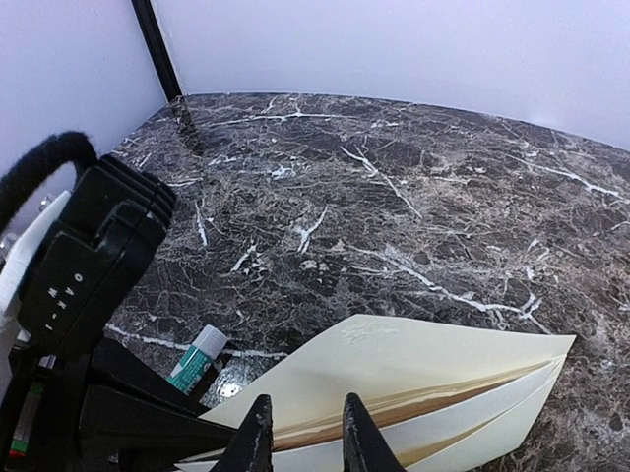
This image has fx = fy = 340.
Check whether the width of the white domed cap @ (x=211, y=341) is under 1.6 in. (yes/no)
Yes.

